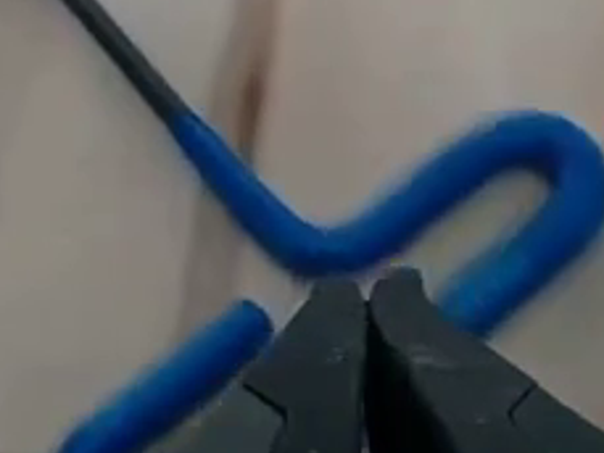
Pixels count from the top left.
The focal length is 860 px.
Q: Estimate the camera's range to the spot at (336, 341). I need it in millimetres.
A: Around 85 millimetres
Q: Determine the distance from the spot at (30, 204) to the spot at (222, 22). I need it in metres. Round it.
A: Around 0.05 metres
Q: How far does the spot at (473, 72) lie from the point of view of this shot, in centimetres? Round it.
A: Around 16 centimetres
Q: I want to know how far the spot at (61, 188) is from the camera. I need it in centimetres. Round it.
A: Around 15 centimetres
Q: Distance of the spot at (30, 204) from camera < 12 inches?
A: Yes
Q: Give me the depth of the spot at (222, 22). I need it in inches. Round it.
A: Around 7 inches
